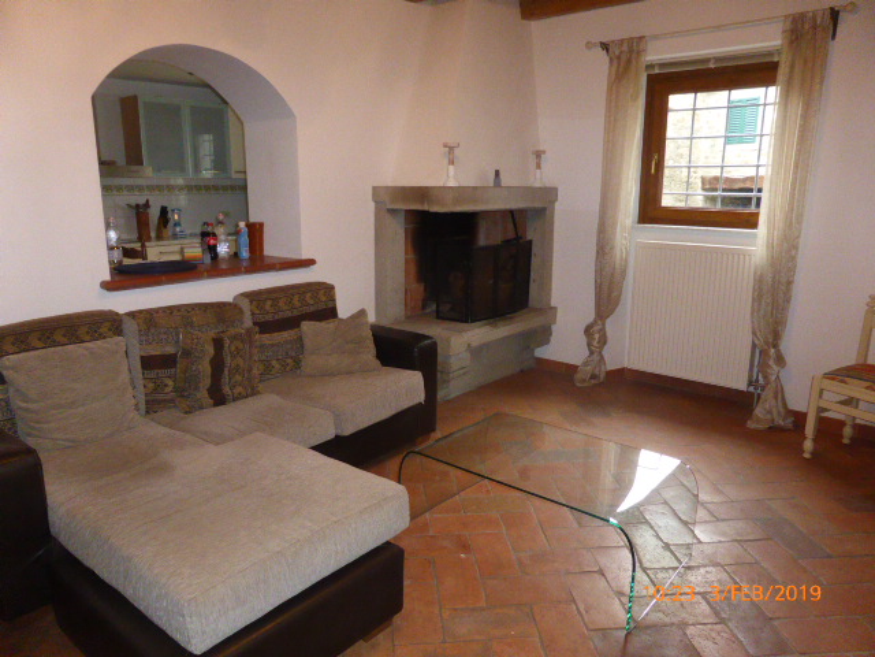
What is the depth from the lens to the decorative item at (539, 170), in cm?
460.1
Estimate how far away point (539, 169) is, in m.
4.551
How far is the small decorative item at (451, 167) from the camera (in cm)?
387.7
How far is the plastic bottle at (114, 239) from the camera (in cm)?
337.6
